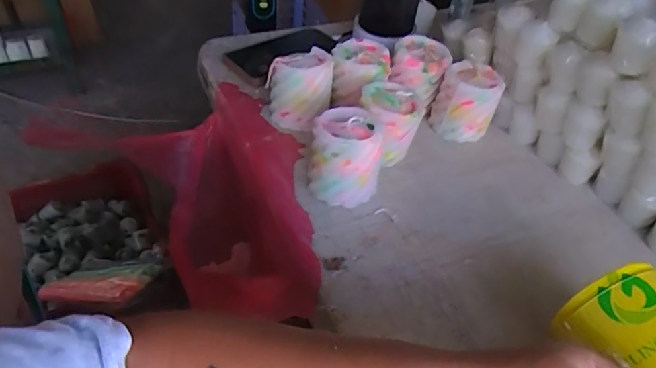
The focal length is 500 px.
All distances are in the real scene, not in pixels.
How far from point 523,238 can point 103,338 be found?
37.4cm

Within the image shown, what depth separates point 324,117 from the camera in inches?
18.94

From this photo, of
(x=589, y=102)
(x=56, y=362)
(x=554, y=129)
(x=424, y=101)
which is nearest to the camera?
(x=56, y=362)

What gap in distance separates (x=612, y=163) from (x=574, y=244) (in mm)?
100

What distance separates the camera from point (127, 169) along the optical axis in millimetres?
1159

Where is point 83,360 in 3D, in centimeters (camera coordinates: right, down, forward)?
(-12.9, 9.3, 26.2)

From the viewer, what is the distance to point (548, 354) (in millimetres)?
268

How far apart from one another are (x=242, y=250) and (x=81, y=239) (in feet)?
1.81

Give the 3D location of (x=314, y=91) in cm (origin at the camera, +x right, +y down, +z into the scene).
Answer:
(-1.5, -10.2, 54.9)

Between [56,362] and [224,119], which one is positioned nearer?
[56,362]

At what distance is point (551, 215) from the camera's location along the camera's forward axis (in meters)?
0.51

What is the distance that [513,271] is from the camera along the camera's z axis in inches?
17.65

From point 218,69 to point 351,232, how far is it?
32.6 cm

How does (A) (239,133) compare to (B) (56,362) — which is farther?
(A) (239,133)

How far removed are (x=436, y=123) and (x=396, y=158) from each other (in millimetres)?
88

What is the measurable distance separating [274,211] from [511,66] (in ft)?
1.03

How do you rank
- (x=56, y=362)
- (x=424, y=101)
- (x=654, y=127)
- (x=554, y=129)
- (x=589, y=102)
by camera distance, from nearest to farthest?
(x=56, y=362)
(x=654, y=127)
(x=589, y=102)
(x=554, y=129)
(x=424, y=101)

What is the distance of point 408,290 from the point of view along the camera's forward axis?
1.377 ft

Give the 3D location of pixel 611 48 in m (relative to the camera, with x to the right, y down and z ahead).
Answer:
(0.257, -0.124, 0.453)

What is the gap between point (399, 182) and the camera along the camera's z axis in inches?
20.60

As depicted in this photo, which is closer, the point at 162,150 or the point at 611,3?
the point at 611,3

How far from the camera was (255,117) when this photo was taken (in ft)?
1.91

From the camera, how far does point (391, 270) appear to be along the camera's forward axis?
432 mm
